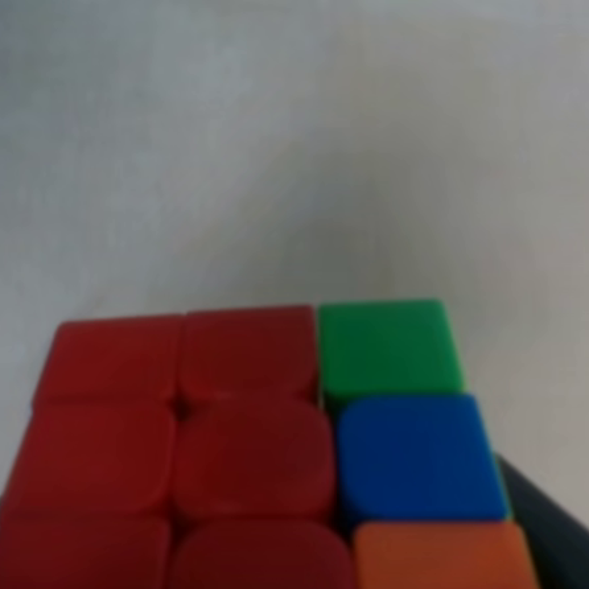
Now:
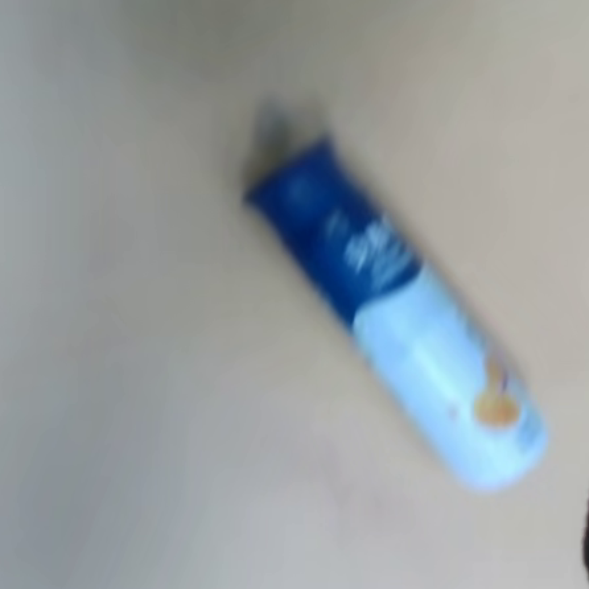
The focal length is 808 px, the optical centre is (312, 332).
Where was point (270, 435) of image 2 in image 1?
out of view
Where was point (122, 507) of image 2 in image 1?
out of view
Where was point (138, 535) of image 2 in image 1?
out of view
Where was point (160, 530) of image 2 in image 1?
out of view
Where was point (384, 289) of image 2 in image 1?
out of view
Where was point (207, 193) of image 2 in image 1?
out of view
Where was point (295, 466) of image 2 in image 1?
out of view
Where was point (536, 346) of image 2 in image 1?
out of view
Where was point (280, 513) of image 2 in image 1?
out of view
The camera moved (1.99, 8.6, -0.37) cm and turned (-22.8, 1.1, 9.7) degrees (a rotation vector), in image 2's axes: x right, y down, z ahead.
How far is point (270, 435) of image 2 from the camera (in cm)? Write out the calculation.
Match in image 1: out of view, so can't triangulate
Depth ≈ 37.7 cm
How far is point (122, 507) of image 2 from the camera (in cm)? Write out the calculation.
Match in image 1: out of view, so can't triangulate
Depth ≈ 36.3 cm
